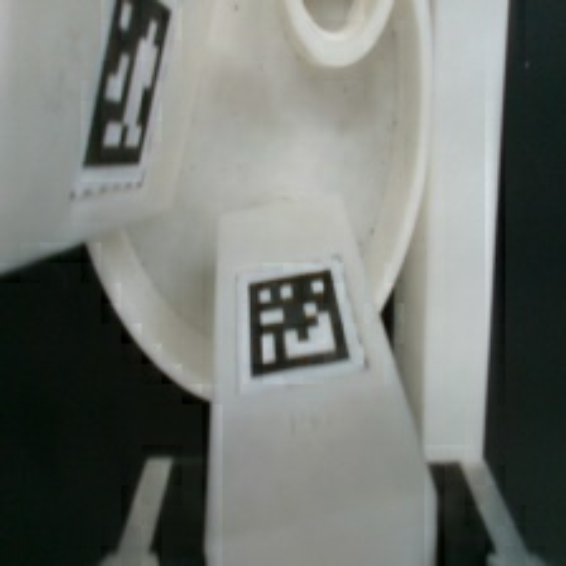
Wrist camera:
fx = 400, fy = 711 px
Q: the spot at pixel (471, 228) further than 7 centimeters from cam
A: Yes.
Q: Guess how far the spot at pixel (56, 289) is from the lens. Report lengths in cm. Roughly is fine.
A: 15 centimeters or so.
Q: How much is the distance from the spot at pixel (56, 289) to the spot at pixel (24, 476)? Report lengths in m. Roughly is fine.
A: Estimated: 0.05 meters.
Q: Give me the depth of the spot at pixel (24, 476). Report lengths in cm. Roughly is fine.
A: I'd estimate 16 centimeters.
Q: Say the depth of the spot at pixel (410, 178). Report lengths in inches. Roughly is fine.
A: The camera is 5 inches from the spot at pixel (410, 178).
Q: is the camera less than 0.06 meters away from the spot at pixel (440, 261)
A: No.
